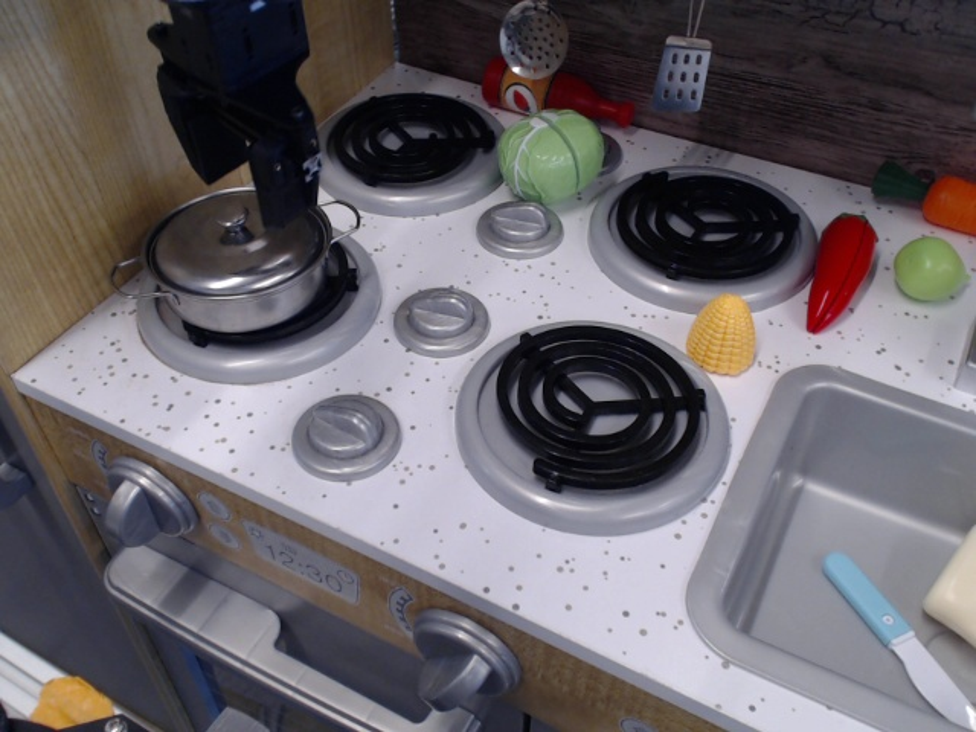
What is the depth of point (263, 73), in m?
0.388
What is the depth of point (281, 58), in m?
0.391
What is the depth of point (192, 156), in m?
0.434
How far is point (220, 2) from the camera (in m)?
0.348
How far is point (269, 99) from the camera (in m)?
0.378
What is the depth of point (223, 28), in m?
0.361
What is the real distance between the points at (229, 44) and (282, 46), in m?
0.027
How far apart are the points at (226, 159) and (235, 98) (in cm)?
7.6
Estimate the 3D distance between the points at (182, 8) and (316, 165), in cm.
7.8
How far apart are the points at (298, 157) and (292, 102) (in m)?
0.022
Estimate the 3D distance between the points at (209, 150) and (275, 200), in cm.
6.3
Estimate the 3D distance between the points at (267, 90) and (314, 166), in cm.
3.6
